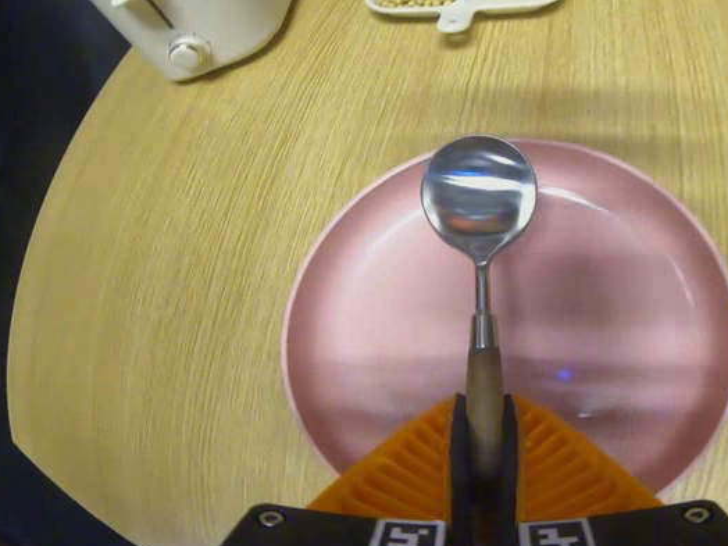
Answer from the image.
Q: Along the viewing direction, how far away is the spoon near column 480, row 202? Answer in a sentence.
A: The distance from the camera to the spoon near column 480, row 202 comes out to 16.3 centimeters.
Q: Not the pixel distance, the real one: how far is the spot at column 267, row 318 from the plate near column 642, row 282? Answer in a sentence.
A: In the real scene, the spot at column 267, row 318 and the plate near column 642, row 282 are separated by 20.2 centimeters, point to point.
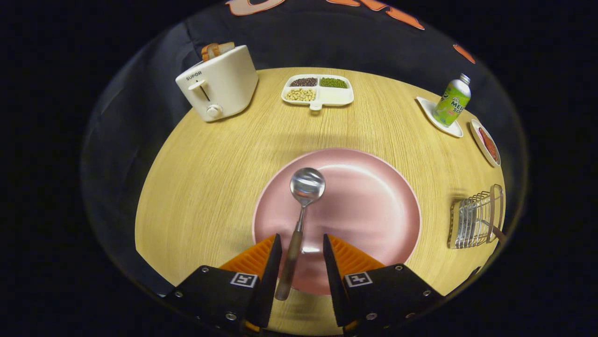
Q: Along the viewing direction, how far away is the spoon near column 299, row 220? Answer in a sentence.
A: The distance from the camera to the spoon near column 299, row 220 comes out to 17.2 centimeters.
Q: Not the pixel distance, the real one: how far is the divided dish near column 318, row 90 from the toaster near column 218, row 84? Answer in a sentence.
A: In the real scene, the divided dish near column 318, row 90 and the toaster near column 218, row 84 are separated by 21.5 centimeters, point to point.
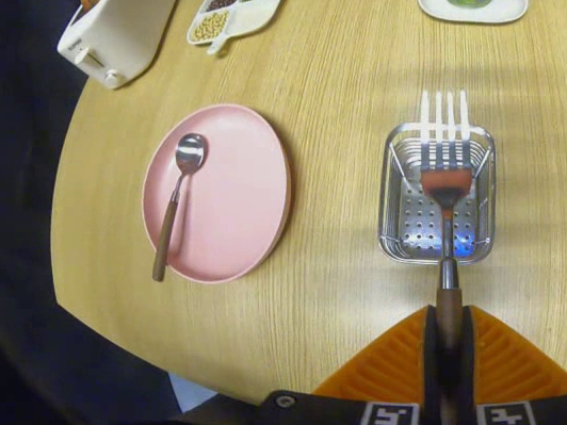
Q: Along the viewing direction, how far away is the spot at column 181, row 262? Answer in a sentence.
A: The distance from the camera to the spot at column 181, row 262 comes out to 40.3 centimeters.
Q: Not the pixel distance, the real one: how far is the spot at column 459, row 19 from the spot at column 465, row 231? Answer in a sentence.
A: In the real scene, the spot at column 459, row 19 and the spot at column 465, row 231 are separated by 27.9 centimeters, point to point.
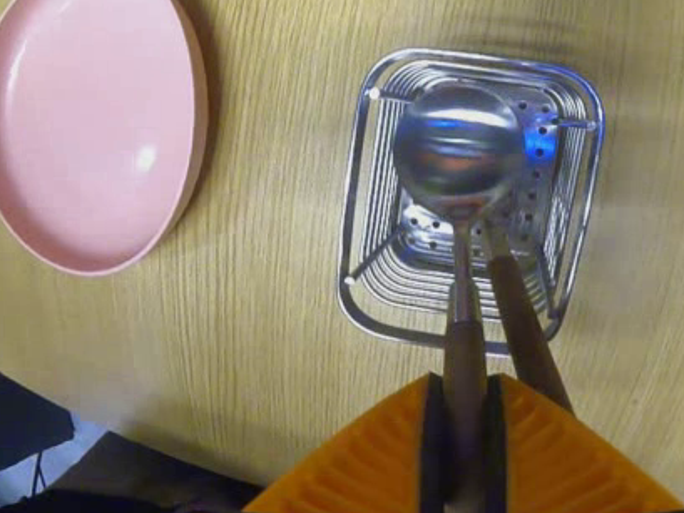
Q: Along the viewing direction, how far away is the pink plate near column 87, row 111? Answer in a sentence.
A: The distance from the camera to the pink plate near column 87, row 111 comes out to 31.7 centimeters.
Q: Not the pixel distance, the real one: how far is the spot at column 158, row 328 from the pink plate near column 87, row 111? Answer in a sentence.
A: In the real scene, the spot at column 158, row 328 and the pink plate near column 87, row 111 are separated by 16.7 centimeters, point to point.
